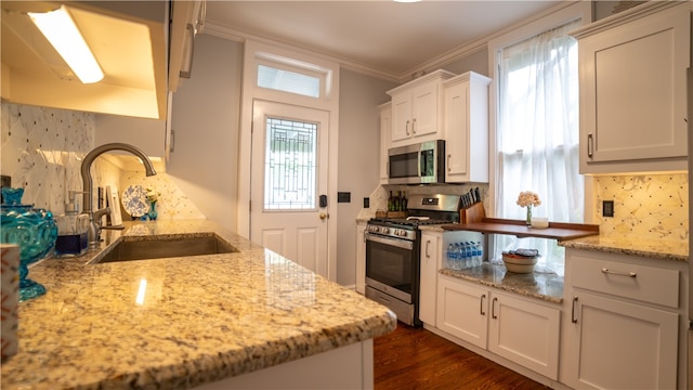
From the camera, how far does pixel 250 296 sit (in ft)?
2.06

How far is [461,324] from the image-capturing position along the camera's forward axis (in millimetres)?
2379

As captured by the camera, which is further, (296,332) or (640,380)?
(640,380)

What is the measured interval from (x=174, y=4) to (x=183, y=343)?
22.1 inches

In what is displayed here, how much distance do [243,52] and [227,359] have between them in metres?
3.20

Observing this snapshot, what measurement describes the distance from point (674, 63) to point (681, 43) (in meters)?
0.10

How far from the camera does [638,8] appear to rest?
174 centimetres

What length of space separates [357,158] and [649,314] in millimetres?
2773

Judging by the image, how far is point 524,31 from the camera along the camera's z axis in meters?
2.71

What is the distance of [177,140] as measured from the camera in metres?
2.76

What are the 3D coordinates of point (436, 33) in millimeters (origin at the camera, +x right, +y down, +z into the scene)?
(844, -1510, 2969)

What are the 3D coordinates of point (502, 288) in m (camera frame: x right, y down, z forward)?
(1.03, 0.62, 2.09)

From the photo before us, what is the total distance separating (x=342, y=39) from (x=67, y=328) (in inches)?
125

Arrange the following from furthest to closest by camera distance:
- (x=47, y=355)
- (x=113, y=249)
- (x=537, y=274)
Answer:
(x=537, y=274) → (x=113, y=249) → (x=47, y=355)

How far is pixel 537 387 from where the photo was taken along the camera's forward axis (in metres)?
1.92

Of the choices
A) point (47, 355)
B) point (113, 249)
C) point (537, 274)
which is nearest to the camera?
point (47, 355)

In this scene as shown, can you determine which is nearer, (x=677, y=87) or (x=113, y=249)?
(x=113, y=249)

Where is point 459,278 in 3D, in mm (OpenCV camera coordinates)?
(852, 632, 2396)

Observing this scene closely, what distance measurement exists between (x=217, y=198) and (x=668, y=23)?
130 inches

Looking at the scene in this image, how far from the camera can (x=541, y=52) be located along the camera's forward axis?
2.59 meters

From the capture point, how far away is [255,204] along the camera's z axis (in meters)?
3.10

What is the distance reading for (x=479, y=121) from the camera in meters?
2.87

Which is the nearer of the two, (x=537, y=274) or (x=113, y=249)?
(x=113, y=249)
